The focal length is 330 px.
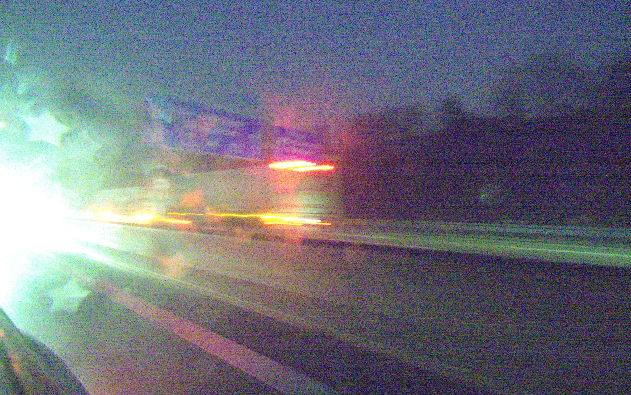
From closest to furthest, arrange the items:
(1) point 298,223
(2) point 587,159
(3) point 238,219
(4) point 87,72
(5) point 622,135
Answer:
(4) point 87,72, (1) point 298,223, (3) point 238,219, (2) point 587,159, (5) point 622,135

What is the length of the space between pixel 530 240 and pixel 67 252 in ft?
80.4

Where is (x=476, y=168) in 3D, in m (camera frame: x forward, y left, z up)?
(34.38, -17.34, 2.81)

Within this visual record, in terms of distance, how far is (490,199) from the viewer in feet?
94.8

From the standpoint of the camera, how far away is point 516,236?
21990 millimetres

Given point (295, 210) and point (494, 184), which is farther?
point (494, 184)

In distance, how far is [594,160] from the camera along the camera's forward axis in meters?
27.8

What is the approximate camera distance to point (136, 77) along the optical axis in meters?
1.15

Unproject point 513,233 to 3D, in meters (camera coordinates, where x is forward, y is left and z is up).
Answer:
(22.07, -13.63, -2.42)

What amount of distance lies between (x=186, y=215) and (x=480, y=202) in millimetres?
24376

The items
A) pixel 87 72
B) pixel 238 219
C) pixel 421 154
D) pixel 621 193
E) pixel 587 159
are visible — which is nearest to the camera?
pixel 87 72

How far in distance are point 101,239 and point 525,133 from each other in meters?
39.4

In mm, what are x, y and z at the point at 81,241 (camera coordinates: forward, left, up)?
(10312, 7193, -1366)

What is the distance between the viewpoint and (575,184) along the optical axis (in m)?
26.0

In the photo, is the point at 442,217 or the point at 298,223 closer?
the point at 298,223

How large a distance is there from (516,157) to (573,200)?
6.86 m

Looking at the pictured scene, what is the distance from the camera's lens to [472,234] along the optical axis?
24.0 m

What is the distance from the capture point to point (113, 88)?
1.26 m

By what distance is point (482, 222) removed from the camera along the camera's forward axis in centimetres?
2671

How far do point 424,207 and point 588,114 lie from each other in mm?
18055

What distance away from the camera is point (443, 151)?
41.0 meters

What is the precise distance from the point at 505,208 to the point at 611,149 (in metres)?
9.63

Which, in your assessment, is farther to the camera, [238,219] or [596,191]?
[596,191]
